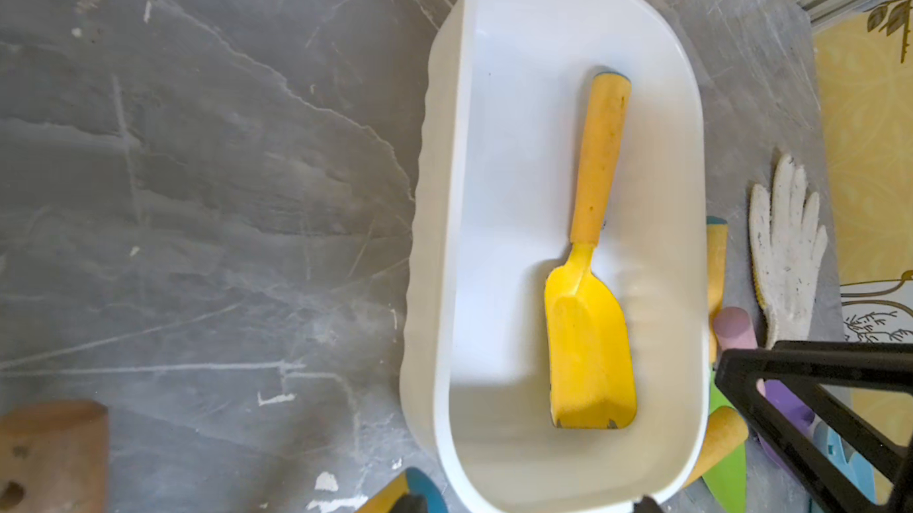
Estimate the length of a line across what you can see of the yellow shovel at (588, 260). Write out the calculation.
True span ≈ 17.6 cm
Edge pixels: (586, 114), (591, 427)
Span in the image = √((591 - 586)² + (427 - 114)²) = 313 px
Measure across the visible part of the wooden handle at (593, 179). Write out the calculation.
True span ≈ 10.1 cm
Edge pixels: (582, 243), (614, 73)
Span in the image = √((614 - 582)² + (243 - 73)²) = 173 px
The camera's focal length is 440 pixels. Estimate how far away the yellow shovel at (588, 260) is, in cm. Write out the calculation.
Distance from the camera = focal length × true span / span in the image = 440 × 17.6 / 313 = 24.7 cm
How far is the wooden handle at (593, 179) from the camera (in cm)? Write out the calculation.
Distance from the camera = focal length × true span / span in the image = 440 × 10.1 / 173 = 25.7 cm
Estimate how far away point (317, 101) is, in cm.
19.9
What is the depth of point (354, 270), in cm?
20.1
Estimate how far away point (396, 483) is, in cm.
14.7
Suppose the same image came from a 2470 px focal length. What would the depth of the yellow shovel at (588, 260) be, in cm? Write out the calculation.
Distance from the camera = focal length × true span / span in the image = 2470 × 17.6 / 313 = 138.9 cm
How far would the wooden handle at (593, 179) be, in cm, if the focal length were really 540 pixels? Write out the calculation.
Distance from the camera = focal length × true span / span in the image = 540 × 10.1 / 173 = 31.5 cm
